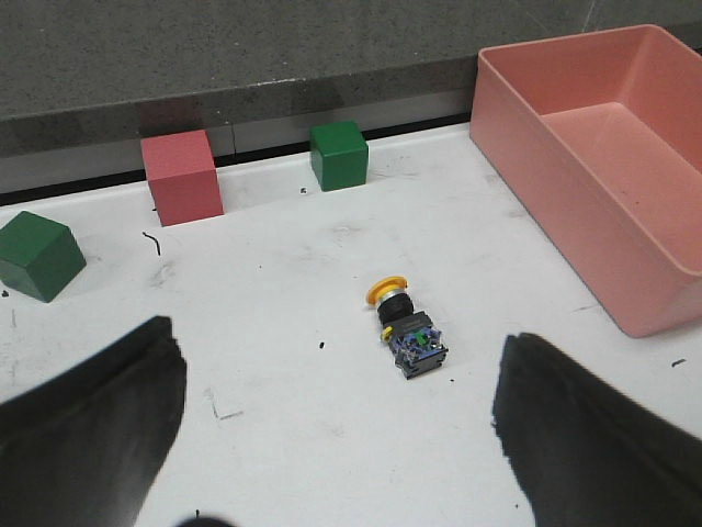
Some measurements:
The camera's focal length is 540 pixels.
farther target (the button at 406,331, the point at 169,190): the point at 169,190
camera range to the point at 283,499: 14.0 inches
depth to the point at 272,307: 18.0 inches
Euclidean the button at 406,331–the point at 283,499: 5.7 inches
camera range gap the point at 203,99 over the point at 9,232: 2.8 inches
estimated depth of the point at 638,304: 16.9 inches
